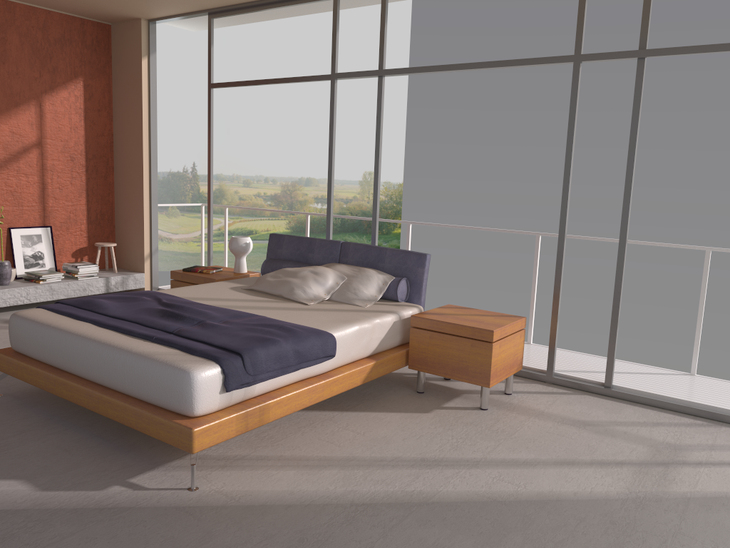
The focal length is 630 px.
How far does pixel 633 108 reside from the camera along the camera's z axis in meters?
4.34

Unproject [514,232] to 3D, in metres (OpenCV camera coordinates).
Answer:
(1.34, -0.38, 5.69)

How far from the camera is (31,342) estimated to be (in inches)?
152

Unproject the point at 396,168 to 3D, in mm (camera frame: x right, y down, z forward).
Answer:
(1286, -4263, 25632)

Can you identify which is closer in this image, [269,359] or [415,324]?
[269,359]

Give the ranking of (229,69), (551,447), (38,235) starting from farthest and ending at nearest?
(229,69) > (38,235) > (551,447)

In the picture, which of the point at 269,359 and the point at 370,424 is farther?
the point at 370,424

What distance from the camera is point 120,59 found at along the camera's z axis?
7370 millimetres

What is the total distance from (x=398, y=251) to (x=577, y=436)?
1953 mm

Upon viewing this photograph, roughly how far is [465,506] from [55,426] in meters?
2.40

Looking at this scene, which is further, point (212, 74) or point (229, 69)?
point (229, 69)

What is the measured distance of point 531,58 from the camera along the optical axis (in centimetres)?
467

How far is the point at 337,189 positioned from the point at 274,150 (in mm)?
2889

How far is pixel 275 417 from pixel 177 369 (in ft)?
2.07

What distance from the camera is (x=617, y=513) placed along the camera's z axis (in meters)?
2.96

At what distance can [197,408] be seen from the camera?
3.07 metres

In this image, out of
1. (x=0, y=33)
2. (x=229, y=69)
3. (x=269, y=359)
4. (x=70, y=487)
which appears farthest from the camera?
(x=229, y=69)

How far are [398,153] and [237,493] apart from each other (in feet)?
76.7

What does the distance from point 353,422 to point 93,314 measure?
178 centimetres

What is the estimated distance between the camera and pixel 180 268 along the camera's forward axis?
78.9 ft

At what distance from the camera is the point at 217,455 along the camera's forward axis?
11.1ft

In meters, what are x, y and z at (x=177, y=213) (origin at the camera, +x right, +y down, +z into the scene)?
(-7.05, -2.26, 23.72)

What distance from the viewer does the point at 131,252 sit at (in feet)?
25.0
